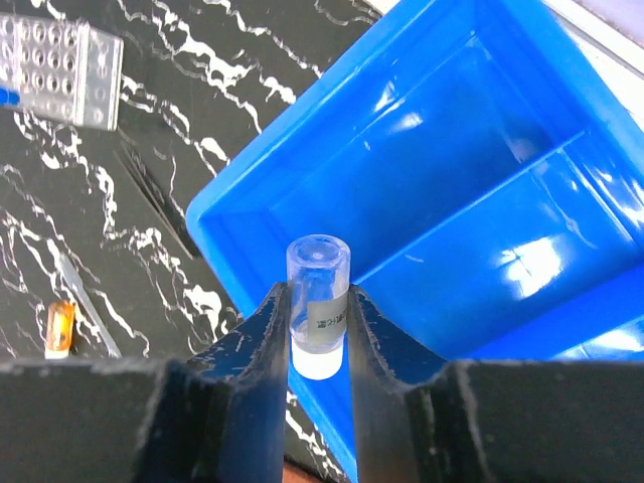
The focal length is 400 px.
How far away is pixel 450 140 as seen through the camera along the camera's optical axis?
0.806 ft

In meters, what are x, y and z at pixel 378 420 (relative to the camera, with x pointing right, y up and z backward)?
(0.008, -0.028, -0.063)

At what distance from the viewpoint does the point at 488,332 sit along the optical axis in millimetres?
256

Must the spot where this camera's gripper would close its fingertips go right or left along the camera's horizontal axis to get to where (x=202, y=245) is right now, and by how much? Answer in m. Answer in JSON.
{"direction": "left", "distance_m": 0.069}

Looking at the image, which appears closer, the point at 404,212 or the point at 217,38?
the point at 404,212

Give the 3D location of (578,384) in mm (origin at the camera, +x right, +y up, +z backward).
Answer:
(21, -12, -33)

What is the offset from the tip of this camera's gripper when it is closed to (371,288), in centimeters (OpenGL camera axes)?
(3.4, -1.1, -12.9)

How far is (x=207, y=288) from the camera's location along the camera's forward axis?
337 millimetres

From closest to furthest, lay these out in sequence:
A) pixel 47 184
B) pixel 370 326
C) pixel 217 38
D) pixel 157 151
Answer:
pixel 370 326 < pixel 217 38 < pixel 157 151 < pixel 47 184

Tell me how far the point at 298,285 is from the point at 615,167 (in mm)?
147

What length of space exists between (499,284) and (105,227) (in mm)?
345

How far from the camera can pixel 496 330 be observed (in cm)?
25.3

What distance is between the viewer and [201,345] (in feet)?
1.144

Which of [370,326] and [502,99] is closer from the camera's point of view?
[370,326]

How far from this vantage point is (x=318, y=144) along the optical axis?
0.234 meters

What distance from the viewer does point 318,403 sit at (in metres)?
0.214

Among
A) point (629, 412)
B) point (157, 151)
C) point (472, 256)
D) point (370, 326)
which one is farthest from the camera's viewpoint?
point (157, 151)

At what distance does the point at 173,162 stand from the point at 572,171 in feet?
0.956

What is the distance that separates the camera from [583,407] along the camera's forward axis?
0.032 meters

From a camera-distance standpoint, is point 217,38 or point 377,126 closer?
point 377,126

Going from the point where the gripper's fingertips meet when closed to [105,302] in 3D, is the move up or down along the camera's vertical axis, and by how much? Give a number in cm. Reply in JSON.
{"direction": "down", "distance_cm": 3.6}

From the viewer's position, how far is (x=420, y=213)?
25.8 centimetres

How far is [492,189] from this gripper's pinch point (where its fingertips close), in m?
0.102

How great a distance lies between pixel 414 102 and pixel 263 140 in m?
0.105

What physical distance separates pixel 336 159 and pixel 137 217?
0.200m

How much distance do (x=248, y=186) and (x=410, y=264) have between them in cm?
11.8

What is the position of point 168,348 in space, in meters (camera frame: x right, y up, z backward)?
(-0.146, -0.095, -0.364)
